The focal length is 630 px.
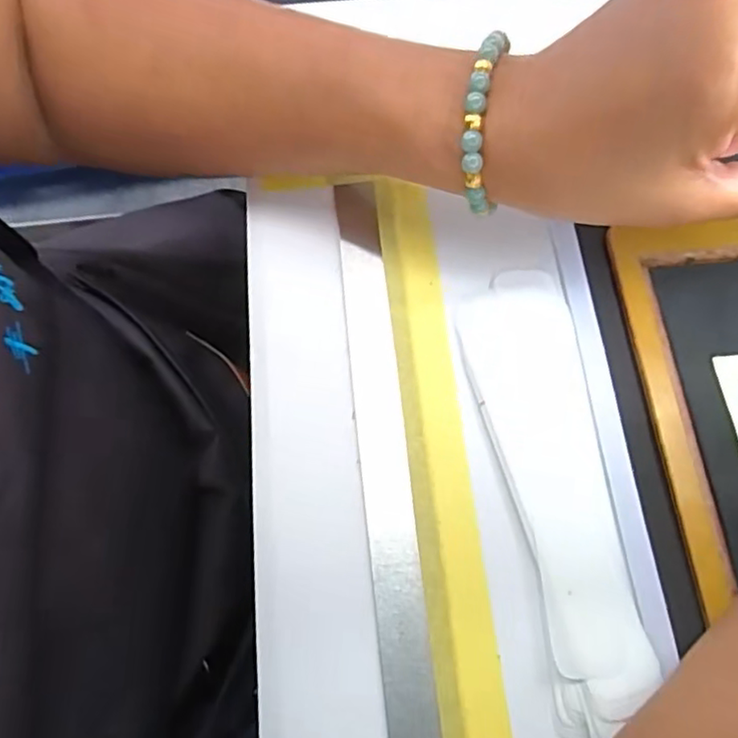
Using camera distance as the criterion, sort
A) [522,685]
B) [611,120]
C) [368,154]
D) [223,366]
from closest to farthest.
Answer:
1. [611,120]
2. [522,685]
3. [368,154]
4. [223,366]

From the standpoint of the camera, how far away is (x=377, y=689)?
221 millimetres

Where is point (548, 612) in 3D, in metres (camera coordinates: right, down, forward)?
(0.065, 0.088, 0.223)

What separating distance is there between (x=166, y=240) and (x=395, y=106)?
0.826 ft

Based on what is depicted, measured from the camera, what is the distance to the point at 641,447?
251 millimetres

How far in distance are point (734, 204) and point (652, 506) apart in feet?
0.38

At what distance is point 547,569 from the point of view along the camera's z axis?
9.02 inches

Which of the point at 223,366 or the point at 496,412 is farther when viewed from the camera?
the point at 223,366

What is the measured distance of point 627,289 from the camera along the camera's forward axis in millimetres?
273

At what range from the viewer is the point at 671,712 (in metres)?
0.17

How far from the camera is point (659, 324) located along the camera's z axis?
26.7 centimetres

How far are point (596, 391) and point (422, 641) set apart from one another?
12.2cm

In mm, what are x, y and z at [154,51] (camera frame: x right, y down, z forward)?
(-84, -125, 258)

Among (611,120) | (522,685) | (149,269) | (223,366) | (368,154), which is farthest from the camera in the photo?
(149,269)

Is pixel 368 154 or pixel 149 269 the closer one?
pixel 368 154

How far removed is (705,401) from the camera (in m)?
0.26

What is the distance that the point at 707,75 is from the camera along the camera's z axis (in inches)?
6.83

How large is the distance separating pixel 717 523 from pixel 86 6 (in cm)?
31.8

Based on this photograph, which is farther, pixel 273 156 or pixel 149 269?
pixel 149 269

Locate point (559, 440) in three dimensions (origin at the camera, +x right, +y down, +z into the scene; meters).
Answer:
(0.077, 0.029, 0.252)

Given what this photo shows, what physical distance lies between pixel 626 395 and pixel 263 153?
7.20 inches

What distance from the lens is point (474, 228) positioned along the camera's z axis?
0.29 m

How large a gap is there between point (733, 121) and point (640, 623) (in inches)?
6.57
